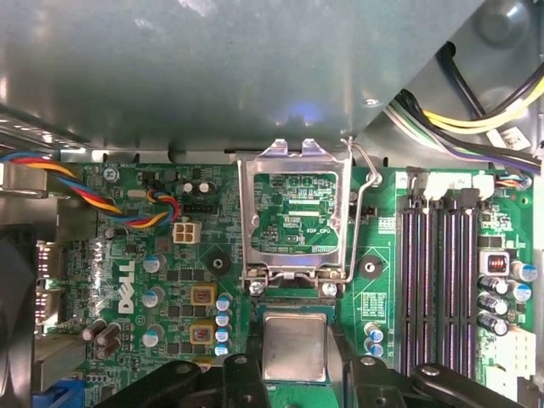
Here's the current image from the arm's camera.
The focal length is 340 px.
Suppose two grippers wait at opposite side edges of the image. Which one, right or left, has the shorter reach to the white plug? Answer: Left.
Turn this photo 90° to the right: does the cpu end up above or below the white plug? Answer: Below.
Which is nearer to bumping into the bottom border of the picture: the white plug or the cpu? Answer: The cpu.
